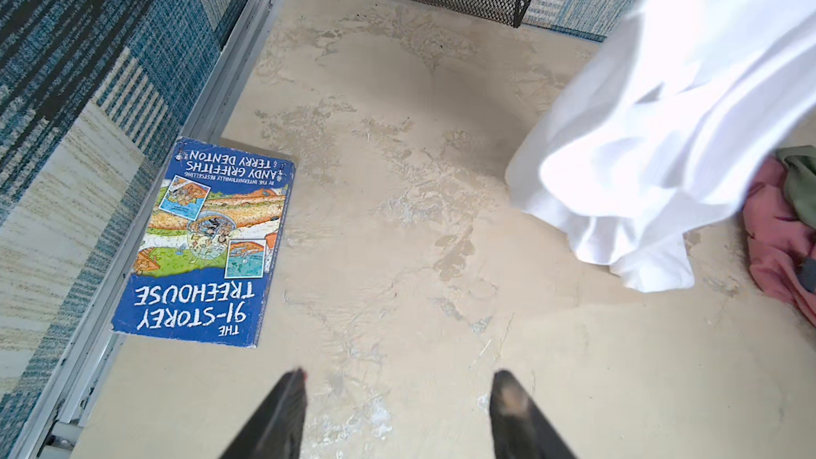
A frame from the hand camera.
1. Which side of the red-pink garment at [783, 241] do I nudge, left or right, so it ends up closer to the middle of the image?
right
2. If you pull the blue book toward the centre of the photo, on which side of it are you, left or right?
right
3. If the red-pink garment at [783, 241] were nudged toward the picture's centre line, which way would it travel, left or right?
left
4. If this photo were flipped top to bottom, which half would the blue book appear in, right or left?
left
